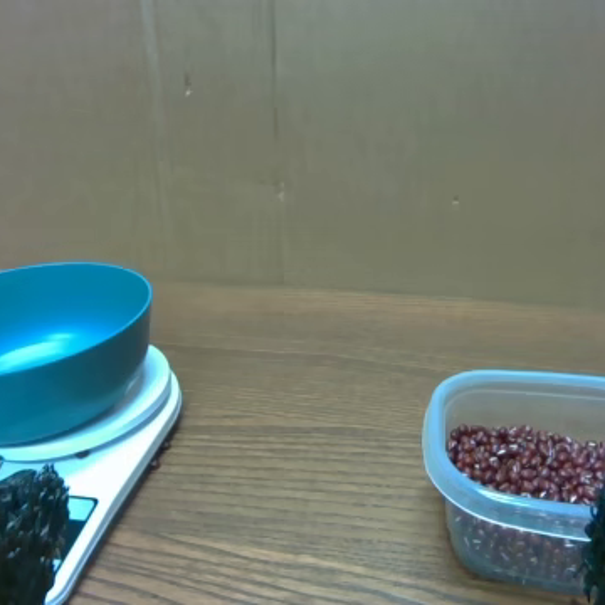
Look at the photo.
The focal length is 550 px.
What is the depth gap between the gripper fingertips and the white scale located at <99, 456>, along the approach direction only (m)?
0.201 m
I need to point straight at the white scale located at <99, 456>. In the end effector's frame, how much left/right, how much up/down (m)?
Left: 0.150 m; down: 0.163 m
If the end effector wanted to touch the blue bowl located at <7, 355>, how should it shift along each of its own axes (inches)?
Left: 9.9 in; down: 5.5 in; forward: 11.2 in
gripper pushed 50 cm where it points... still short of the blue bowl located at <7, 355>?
No
